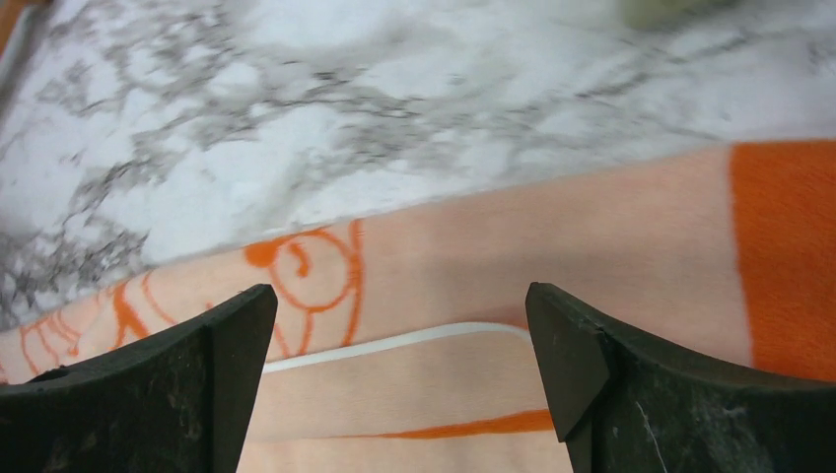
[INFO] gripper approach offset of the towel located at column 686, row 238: 3.9 cm
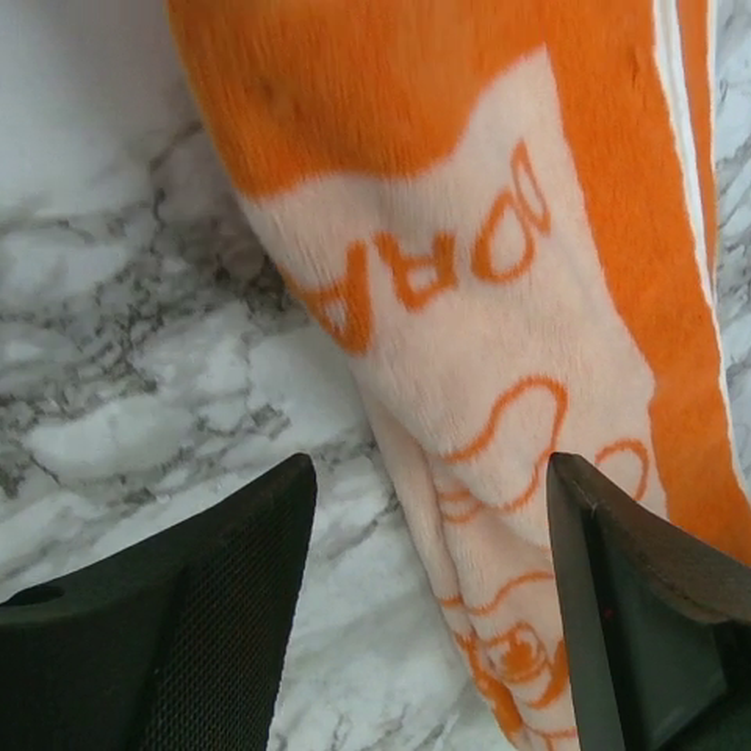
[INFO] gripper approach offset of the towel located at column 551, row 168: 8.7 cm
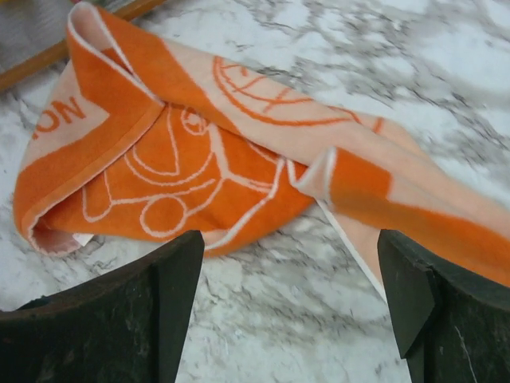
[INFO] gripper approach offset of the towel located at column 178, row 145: 19.3 cm
